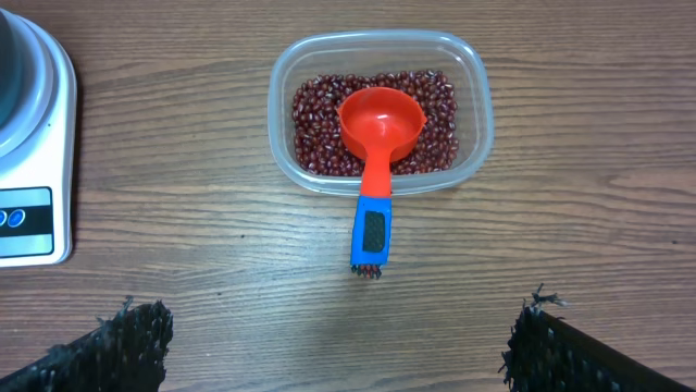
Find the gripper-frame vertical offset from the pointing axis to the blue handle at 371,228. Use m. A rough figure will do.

0.04 m down

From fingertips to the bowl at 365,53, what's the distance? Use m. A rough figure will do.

0.23 m

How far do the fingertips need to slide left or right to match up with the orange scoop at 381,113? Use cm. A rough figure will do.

3 cm to the right

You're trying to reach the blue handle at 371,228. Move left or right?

Right

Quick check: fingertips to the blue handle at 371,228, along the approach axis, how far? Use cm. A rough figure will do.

12 cm

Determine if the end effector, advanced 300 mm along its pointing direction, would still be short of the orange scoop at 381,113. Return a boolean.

False

